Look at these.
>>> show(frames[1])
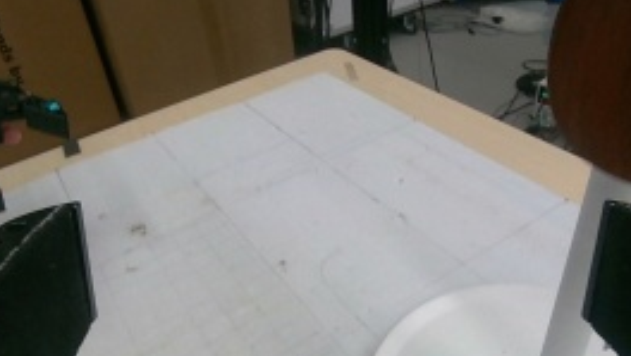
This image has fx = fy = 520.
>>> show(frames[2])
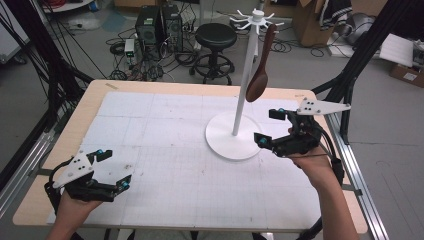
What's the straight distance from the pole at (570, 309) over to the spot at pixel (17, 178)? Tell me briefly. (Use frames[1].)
Straight line: 24.5 inches.
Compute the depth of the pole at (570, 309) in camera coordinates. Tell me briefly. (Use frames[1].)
It's about 9.5 inches away.
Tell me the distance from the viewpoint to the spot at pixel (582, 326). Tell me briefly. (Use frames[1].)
It's about 9.6 inches away.
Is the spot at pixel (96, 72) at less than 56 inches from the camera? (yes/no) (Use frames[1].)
No.
